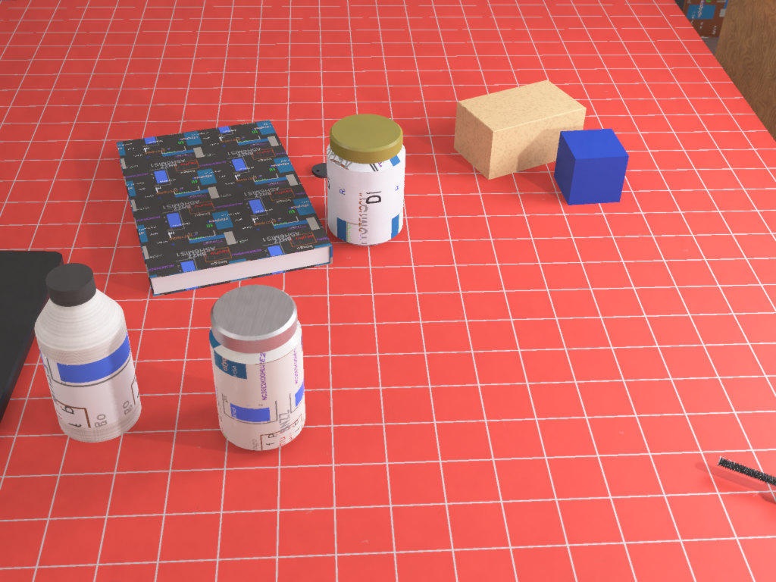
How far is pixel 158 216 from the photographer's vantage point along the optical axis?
889 millimetres

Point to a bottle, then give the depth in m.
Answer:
(86,357), 0.657 m

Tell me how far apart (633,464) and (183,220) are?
0.440 meters

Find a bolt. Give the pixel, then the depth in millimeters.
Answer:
[747,470], 683 millimeters

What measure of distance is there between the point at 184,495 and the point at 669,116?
69.8 centimetres

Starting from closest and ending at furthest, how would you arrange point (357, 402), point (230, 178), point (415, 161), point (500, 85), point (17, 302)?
point (357, 402) < point (17, 302) < point (230, 178) < point (415, 161) < point (500, 85)

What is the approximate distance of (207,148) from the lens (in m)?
0.982

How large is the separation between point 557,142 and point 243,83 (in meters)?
0.369

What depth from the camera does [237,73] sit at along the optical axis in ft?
3.779

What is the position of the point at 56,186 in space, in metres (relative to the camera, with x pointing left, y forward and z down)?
(0.319, 0.959, -0.100)

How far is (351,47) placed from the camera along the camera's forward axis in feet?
3.974

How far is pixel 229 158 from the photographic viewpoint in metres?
0.968

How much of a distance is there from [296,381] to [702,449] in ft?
0.964

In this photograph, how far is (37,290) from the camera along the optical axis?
32.17 inches

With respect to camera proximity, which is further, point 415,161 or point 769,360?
point 415,161

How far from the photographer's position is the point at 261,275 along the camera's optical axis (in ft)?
2.812

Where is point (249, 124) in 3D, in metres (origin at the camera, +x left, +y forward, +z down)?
(0.142, 1.020, -0.170)

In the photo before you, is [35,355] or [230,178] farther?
[230,178]

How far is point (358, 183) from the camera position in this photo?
0.847m
